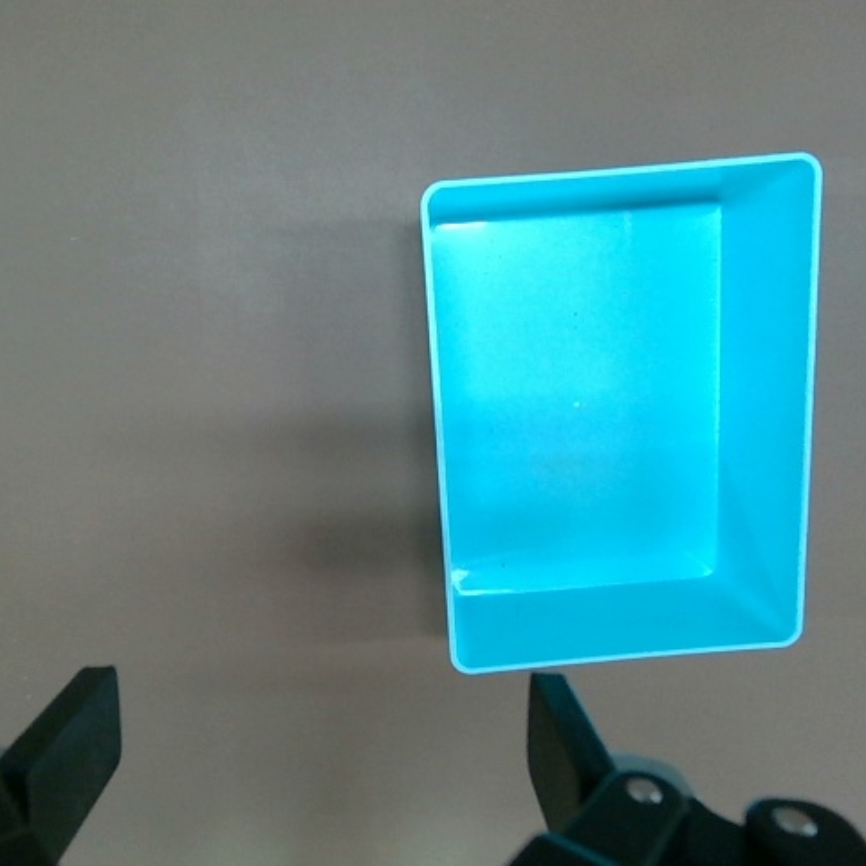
Query: 220 mm forward along the gripper axis — would that still leave it short of the blue box near (621, 314)?
Result: Yes.
Query: Looking at the gripper, is the blue box near (621, 314) off to its left or its right?
Result: Right.
